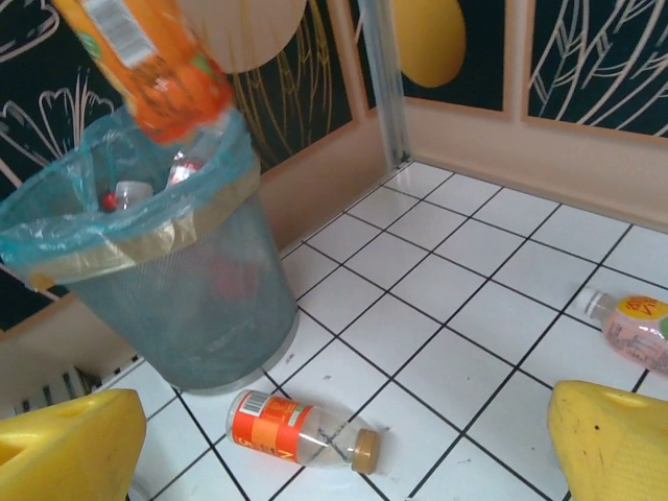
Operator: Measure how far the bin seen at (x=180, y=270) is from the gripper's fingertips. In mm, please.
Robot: Looks like 330mm.
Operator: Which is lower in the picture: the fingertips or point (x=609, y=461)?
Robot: In the picture, point (x=609, y=461) appears lower than the fingertips.
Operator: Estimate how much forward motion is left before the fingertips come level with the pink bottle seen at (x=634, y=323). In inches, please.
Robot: The pink bottle seen at (x=634, y=323) is 10.4in ahead.
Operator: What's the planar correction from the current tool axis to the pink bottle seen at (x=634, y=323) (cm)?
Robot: The gripper should go 29.3cm right and 16.7cm down.
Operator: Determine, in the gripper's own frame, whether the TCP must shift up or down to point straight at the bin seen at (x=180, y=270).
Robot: Move the gripper down.
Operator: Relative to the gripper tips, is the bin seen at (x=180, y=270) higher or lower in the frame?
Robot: In the frame, the bin seen at (x=180, y=270) appears higher than the gripper tips.
